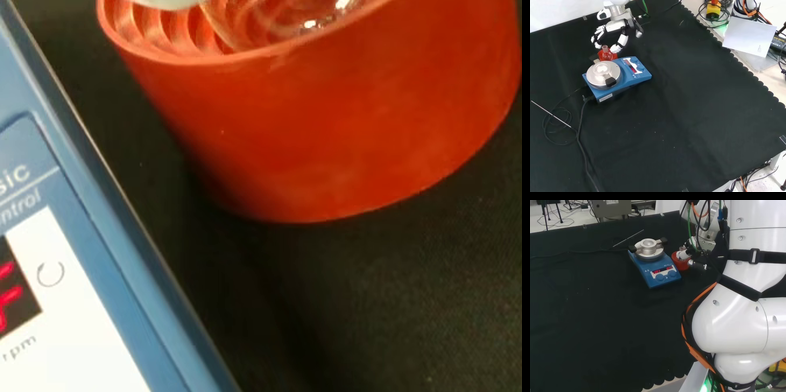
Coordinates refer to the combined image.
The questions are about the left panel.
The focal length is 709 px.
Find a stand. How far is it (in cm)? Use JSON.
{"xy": [365, 113], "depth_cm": 14.3}
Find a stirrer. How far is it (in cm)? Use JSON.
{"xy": [3, 368], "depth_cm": 10.9}
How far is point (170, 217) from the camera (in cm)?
18.6
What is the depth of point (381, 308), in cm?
14.8
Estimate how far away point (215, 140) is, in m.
0.15
